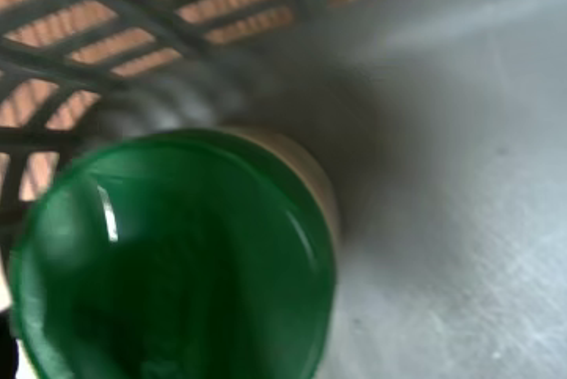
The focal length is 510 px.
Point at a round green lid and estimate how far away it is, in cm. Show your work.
Position in the image: (173, 269)
Opposite edges: (11, 288), (332, 288)
Apparent size = 332 - 11 = 321 px
Actual size: about 6.6 cm
Distance from the camera = focal length * actual size / apparent size = 510 * 6.6 / 321 = 10.5 cm
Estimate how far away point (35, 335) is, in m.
0.105
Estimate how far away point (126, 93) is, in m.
0.173
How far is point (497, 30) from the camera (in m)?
0.165
